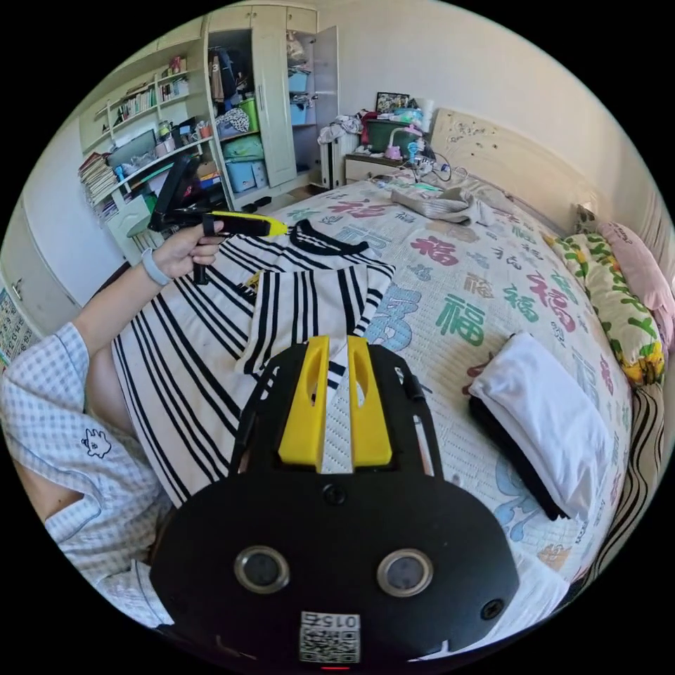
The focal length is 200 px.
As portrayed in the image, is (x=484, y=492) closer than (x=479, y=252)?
Yes

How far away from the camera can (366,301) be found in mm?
378

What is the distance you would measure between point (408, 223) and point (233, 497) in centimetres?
78.3

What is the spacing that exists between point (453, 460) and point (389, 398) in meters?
0.260

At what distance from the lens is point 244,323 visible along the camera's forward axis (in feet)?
1.202

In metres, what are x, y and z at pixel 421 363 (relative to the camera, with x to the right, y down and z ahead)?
(0.144, 0.037, 0.317)

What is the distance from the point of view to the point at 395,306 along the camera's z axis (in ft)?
1.268

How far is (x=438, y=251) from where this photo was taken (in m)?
0.508

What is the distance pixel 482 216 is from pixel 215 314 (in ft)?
3.497

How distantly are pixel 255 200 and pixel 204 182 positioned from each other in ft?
2.442

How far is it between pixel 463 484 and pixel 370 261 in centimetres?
48.9

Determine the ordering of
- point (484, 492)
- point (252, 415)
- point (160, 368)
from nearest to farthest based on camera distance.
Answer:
point (252, 415) → point (484, 492) → point (160, 368)

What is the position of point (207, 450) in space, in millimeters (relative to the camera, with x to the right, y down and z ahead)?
(-195, 163, 236)

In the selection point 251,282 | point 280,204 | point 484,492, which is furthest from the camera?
point 280,204

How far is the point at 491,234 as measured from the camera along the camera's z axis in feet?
2.035

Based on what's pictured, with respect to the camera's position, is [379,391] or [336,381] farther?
[336,381]

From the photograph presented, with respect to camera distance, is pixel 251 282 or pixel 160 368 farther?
pixel 251 282

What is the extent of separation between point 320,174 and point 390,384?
3.313m

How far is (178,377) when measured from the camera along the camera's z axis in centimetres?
29.8

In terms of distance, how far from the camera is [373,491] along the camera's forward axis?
4.5 centimetres

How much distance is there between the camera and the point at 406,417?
0.232ft

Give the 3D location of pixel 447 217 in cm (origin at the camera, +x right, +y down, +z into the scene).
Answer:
(43.2, -48.1, 61.4)

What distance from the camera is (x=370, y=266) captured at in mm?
442
